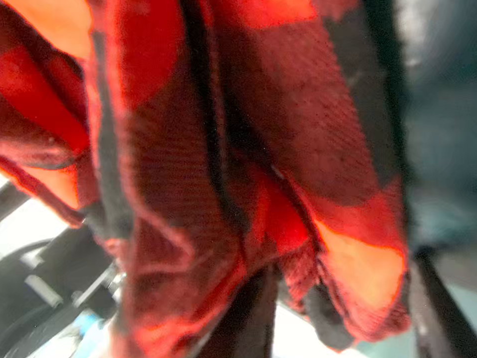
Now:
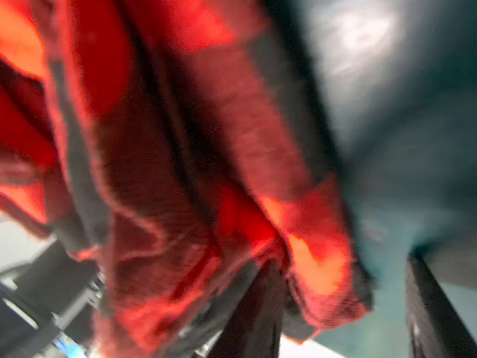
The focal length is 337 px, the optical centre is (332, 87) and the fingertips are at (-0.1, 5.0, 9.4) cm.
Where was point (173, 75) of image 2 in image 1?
[228, 57]
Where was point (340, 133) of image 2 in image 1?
[408, 131]
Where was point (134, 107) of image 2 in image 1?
[176, 93]
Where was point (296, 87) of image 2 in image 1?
[378, 76]
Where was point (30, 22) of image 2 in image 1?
out of view
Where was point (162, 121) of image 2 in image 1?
[204, 113]
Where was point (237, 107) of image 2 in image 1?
[308, 96]
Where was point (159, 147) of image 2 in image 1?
[198, 144]
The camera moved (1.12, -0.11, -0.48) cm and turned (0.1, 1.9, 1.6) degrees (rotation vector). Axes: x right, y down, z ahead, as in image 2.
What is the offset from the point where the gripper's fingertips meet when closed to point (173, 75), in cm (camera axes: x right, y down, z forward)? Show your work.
In image 1: (228, 57)
Lens distortion: small
With the camera's turn undone = (228, 57) rotated by (-0.1, -1.9, -1.6) degrees = (215, 60)
Shift in x = 215 - 173 = 42 px
Pixels from centre = 215 - 332 = -117 px
Depth = (focal length * move right - pixels from centre * move ahead) / shift = (337 * 1.12 - (-117) * (-0.48)) / 42 = (377.44 - 56.16) / 42 = 321.28 / 42 = 7.6 cm
Right of the camera = (x - centre x) * depth / focal length = (173 - 332) * 7.6 / 337 = -3.6 cm
Down from the camera = (y - centre y) * depth / focal length = (75 - 87) * 7.6 / 337 = -0.3 cm
Offset = (right, down, depth) - fingertips = (-3.6, -0.3, 7.6) - (-0.1, 5.0, 9.4) = (-3.5, -5.3, -1.8) cm
Between the fingers? no
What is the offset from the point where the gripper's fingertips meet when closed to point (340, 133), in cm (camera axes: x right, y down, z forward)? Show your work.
In image 1: (408, 131)
Lens distortion: small
With the camera's turn undone = (408, 131) rotated by (-0.1, -1.9, -1.6) degrees = (398, 129)
Shift in x = 398 - 340 = 58 px
Pixels from centre = 398 - 332 = 66 px
Depth = (focal length * move right - pixels from centre * move ahead) / shift = (337 * 1.12 - 66 * (-0.48)) / 58 = (377.44 - (-31.68)) / 58 = 409.12 / 58 = 7.1 cm
Right of the camera = (x - centre x) * depth / focal length = (340 - 332) * 7.1 / 337 = 0.2 cm
Down from the camera = (y - centre y) * depth / focal length = (133 - 87) * 7.1 / 337 = 1.0 cm
Offset = (right, down, depth) - fingertips = (0.2, 1.0, 7.1) - (-0.1, 5.0, 9.4) = (0.3, -4.0, -2.3) cm
Between the fingers? no
